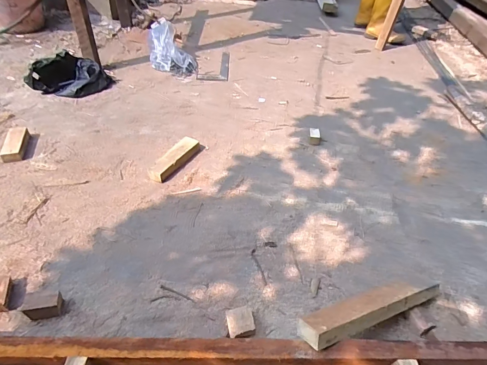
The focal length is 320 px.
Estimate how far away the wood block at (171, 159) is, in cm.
111.0
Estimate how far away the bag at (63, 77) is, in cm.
138.0
